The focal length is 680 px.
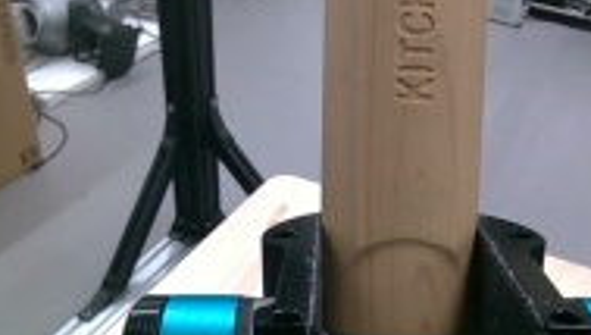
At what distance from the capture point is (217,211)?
1.54m

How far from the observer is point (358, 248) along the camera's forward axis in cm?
9.7

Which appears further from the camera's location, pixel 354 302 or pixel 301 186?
pixel 301 186

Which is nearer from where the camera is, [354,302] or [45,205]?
[354,302]

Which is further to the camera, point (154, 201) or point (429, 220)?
point (154, 201)

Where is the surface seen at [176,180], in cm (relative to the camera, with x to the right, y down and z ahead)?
(-25.4, 3.0, 148.8)

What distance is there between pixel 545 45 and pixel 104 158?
1762mm

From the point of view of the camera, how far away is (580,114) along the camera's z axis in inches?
86.26

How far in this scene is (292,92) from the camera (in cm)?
221.1

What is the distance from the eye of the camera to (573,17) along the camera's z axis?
2.83 meters

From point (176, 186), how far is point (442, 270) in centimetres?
142.8

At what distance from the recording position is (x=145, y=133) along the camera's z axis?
1989 millimetres

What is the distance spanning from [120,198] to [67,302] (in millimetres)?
373

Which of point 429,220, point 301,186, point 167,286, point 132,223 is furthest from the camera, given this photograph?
point 132,223

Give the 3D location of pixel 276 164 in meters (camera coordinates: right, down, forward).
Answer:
(-0.048, -0.005, 1.844)

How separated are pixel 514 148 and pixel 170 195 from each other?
1.00 meters

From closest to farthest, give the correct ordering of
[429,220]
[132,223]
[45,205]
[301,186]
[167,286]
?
[429,220], [167,286], [301,186], [132,223], [45,205]

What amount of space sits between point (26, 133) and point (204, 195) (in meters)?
0.57

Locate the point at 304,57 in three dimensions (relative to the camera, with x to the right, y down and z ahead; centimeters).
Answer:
(3.6, -37.8, 243.6)

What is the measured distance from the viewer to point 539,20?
9.539 ft

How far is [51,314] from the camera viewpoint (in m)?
1.36

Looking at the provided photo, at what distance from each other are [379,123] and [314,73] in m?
2.26

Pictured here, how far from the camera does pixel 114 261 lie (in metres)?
1.38
